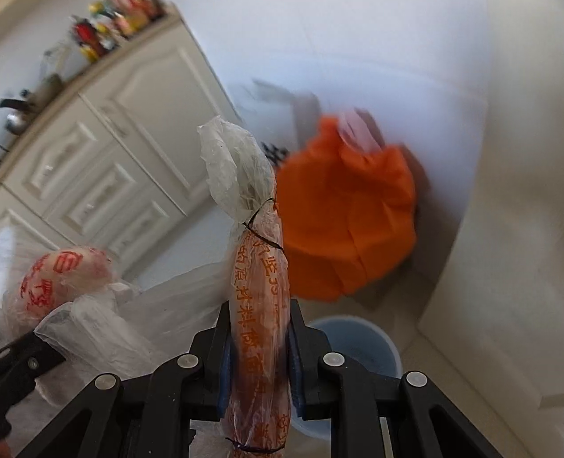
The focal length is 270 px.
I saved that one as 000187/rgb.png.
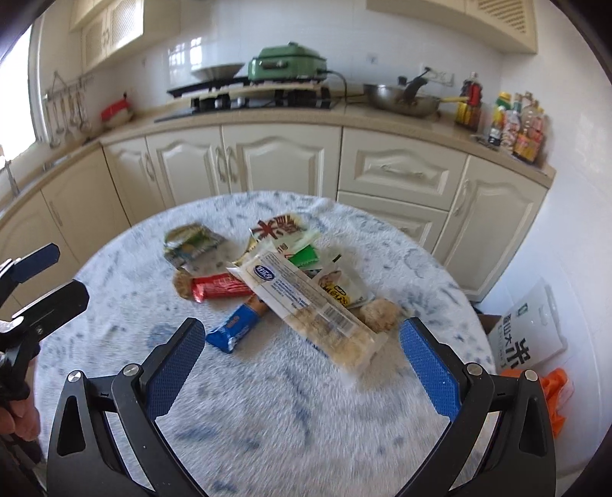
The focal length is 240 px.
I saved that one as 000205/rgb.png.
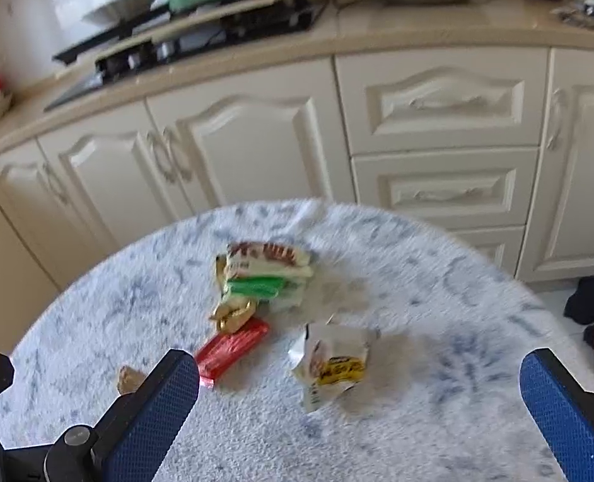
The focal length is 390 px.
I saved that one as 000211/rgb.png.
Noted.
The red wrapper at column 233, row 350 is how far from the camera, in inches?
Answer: 11.0 inches
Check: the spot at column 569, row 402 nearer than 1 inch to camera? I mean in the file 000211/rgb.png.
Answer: nope
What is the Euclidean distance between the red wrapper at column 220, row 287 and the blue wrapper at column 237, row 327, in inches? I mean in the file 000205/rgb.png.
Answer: 2.2 inches
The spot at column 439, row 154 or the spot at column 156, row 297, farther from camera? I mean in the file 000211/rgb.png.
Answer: the spot at column 439, row 154
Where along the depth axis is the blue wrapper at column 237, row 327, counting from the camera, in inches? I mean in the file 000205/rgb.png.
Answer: 7.6 inches
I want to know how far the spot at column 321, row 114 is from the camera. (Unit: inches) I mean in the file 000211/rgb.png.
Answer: 27.6 inches
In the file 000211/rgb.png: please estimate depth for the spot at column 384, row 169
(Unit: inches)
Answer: 30.0 inches
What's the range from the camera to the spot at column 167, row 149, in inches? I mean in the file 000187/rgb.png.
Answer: 35.2 inches
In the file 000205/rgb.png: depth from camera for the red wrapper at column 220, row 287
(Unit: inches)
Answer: 9.1 inches
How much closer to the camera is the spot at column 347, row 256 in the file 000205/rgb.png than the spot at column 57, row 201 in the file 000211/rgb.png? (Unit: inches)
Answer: 27.7 inches
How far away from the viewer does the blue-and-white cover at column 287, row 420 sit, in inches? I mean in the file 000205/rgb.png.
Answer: 5.7 inches
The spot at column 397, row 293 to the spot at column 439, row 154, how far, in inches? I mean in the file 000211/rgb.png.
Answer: 20.4 inches
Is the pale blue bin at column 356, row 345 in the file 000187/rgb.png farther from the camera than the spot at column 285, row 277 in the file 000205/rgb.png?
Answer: yep
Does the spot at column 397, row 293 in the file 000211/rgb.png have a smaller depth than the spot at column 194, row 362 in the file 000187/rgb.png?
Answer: nope
